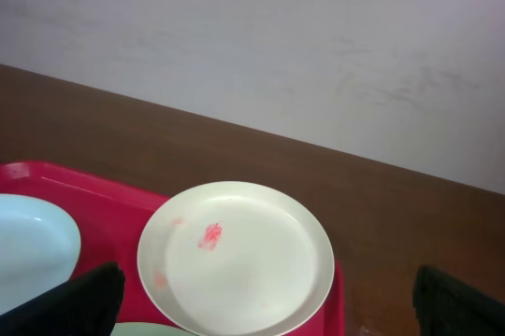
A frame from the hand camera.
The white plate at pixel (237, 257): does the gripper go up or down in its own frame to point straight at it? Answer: Down.
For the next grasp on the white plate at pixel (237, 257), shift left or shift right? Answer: Left.
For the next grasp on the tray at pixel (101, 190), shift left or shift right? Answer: Left.
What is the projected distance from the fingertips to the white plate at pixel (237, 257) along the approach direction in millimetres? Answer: About 170 millimetres.
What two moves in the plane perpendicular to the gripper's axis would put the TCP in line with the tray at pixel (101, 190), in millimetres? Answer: Left by 201 millimetres / down by 106 millimetres.
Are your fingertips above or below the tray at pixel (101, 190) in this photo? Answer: Below.
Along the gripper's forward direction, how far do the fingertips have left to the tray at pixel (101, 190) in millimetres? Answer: About 246 millimetres.
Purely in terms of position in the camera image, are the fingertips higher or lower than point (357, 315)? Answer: Higher.
